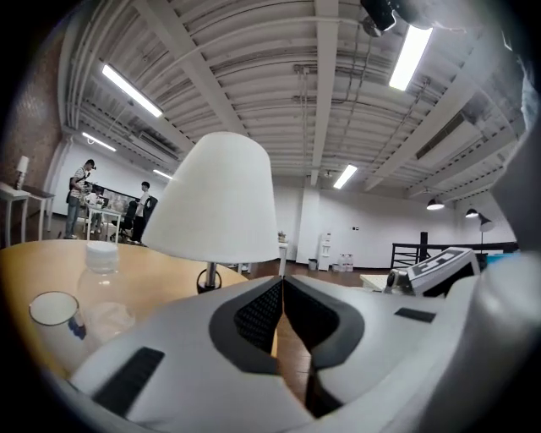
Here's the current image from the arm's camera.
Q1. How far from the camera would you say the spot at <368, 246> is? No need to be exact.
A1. 133in or so.

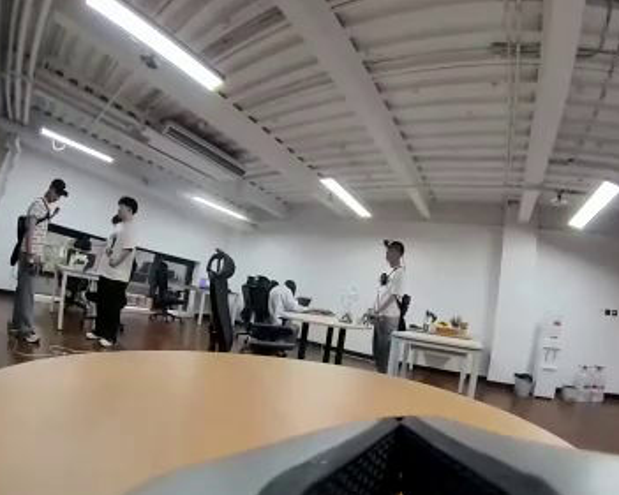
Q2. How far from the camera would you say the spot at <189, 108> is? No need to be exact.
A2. 106in or so.

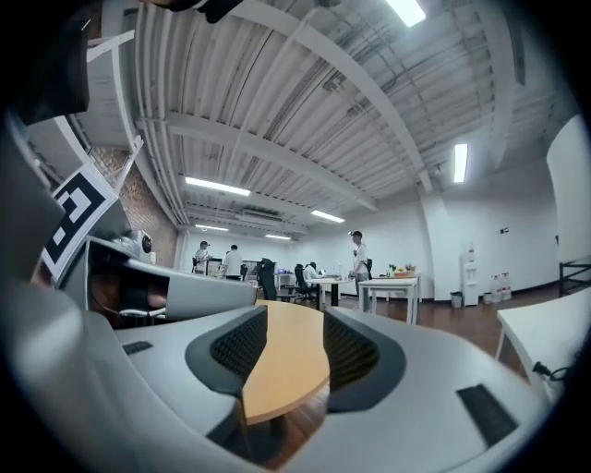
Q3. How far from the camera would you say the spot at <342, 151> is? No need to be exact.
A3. 82in or so.

